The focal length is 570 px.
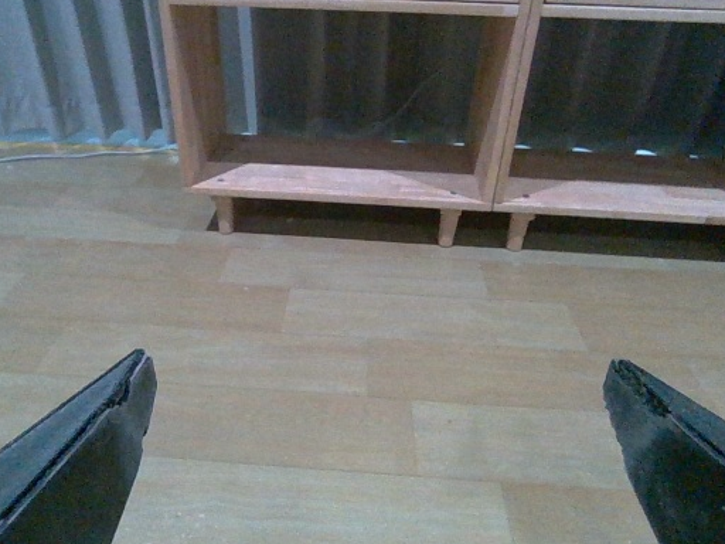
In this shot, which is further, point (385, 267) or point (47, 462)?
point (385, 267)

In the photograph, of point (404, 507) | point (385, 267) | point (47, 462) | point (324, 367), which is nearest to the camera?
point (47, 462)

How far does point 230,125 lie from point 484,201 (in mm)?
663

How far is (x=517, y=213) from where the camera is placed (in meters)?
1.11

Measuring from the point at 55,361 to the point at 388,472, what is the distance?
0.52 metres

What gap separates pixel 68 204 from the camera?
122.9 centimetres

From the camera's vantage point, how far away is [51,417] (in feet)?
0.26

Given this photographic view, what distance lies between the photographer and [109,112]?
1441 mm

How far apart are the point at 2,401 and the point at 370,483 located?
511 millimetres

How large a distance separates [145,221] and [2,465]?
119.5cm

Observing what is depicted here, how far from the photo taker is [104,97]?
4.637ft

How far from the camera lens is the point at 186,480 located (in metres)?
0.67

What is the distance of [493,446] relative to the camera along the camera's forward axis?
747mm

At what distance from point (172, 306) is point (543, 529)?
644 mm

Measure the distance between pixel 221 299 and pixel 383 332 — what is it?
0.28m

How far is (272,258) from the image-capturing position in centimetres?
108.9

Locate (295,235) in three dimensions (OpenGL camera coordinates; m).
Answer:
(-0.140, 0.075, -1.163)

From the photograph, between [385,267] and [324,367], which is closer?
[324,367]

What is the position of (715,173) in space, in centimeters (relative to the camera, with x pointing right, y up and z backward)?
(76.6, 21.4, -126.0)

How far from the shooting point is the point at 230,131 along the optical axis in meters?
1.37

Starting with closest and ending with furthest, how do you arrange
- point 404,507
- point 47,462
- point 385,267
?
point 47,462
point 404,507
point 385,267

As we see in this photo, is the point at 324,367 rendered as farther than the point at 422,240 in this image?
No

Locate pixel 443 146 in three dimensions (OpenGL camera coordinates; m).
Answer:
(0.188, 0.292, -1.321)
